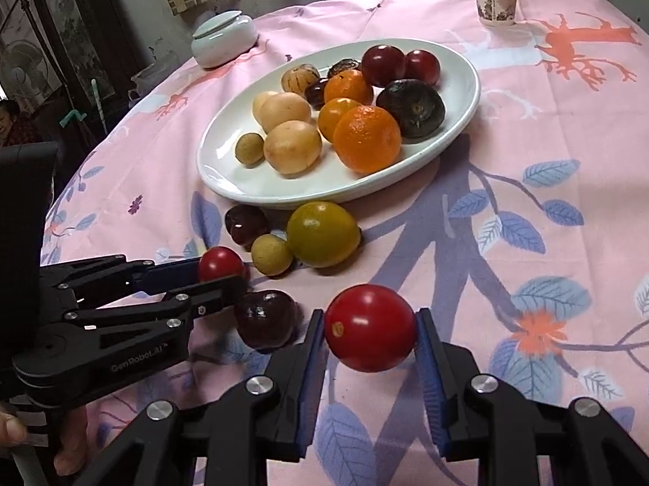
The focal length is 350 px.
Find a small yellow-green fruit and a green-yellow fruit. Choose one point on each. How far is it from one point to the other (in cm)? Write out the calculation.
Small yellow-green fruit: pixel (273, 254), depth ~ 20.3 cm
Green-yellow fruit: pixel (323, 234), depth ~ 19.0 cm
Difference in the image plane ~ 3.5 cm
Depth difference = 20.3 - 19.0 = 1.3 cm
Distance = sqrt(difference in the image plane**2 + depth difference**2) = sqrt(3.5**2 + 1.3**2) = 3.7 cm
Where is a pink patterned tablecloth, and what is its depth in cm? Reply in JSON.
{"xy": [631, 175], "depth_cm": 18.3}
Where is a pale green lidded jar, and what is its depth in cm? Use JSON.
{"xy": [224, 37], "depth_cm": 52.6}
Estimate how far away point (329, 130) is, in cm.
25.3
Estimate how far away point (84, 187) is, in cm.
38.9
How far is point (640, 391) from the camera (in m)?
0.111
